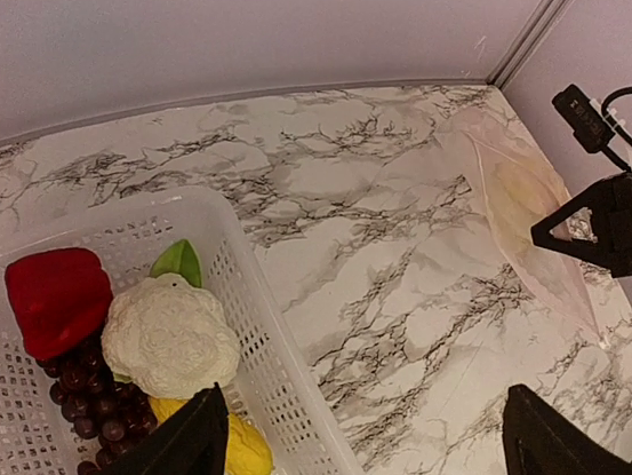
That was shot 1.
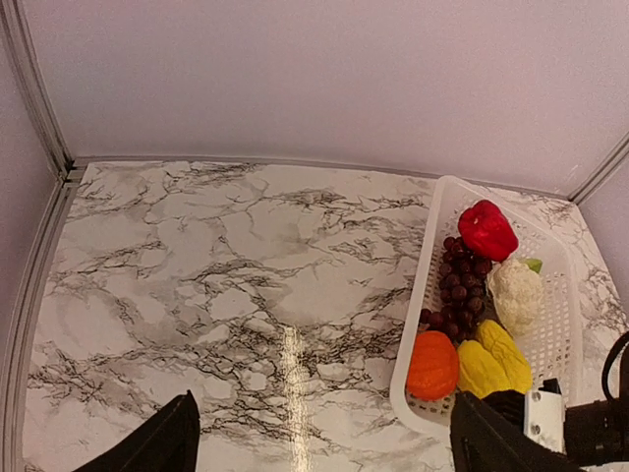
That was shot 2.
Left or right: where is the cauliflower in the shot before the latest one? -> Left
